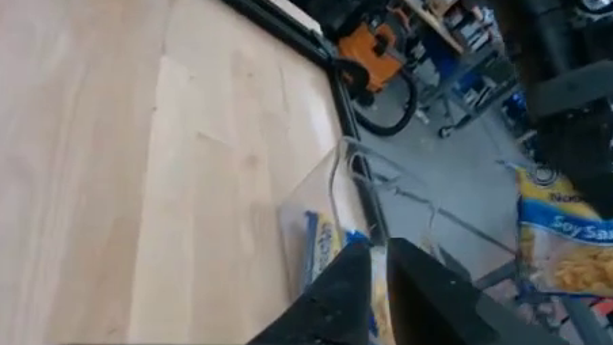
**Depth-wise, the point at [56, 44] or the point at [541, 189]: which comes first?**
the point at [541, 189]

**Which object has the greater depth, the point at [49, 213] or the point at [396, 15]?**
the point at [396, 15]

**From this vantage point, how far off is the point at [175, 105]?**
45.5 cm

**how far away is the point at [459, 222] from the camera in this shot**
315.3 cm

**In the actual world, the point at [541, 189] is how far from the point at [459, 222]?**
300.0 cm

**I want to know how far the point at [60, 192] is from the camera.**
31.7 cm

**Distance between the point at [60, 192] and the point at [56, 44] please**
15.4 cm

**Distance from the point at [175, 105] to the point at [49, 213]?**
18.4 cm

